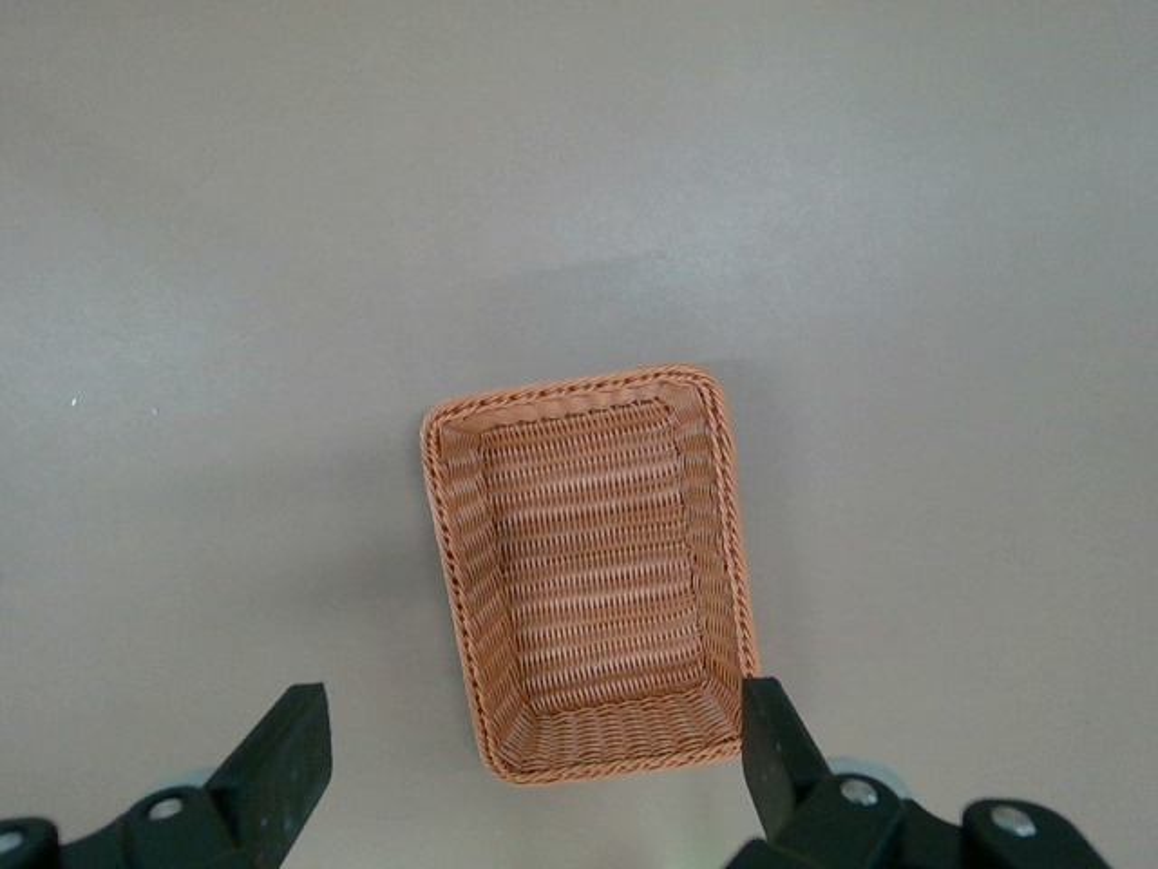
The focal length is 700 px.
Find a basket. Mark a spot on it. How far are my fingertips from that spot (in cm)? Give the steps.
Where the fingertips would meet: pixel (537, 692), depth ≈ 16.4 cm
Basket: pixel (585, 493), depth ≈ 61.7 cm
Ahead = object depth - fingertip depth = 61.7 - 16.4 = 45.3 cm
Right of the fingertips ≈ 1.2 cm
Down from the fingertips ≈ -1.1 cm
Distance = sqrt(ahead^2 + right^2 + down^2) = sqrt(45.3^2 + 1.2^2 + (-1.1)^2) = 45.3 cm
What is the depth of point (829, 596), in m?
0.63
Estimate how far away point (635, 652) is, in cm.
63.9
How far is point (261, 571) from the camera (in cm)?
63.8
